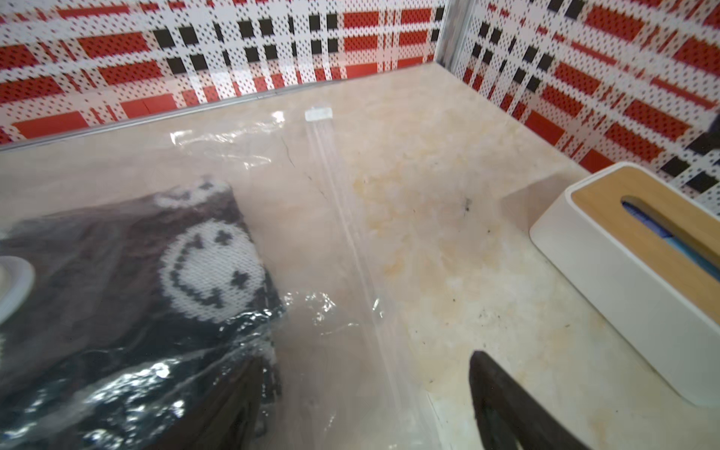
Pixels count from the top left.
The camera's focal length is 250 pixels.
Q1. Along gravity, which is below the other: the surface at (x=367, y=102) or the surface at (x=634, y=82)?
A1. The surface at (x=367, y=102)

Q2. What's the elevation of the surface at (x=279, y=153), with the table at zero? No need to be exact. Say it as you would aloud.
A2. Zero centimetres

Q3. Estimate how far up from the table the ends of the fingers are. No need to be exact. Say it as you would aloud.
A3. Eleven centimetres

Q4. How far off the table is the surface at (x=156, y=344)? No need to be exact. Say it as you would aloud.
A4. Six centimetres

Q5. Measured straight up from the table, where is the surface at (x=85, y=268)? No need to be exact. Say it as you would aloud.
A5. Seven centimetres

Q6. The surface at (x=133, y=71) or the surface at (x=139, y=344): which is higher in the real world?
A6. The surface at (x=139, y=344)

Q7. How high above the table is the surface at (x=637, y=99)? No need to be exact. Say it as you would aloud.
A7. Six centimetres

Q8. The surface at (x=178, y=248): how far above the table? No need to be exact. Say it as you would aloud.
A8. Seven centimetres

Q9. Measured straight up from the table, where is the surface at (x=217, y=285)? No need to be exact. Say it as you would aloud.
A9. Six centimetres

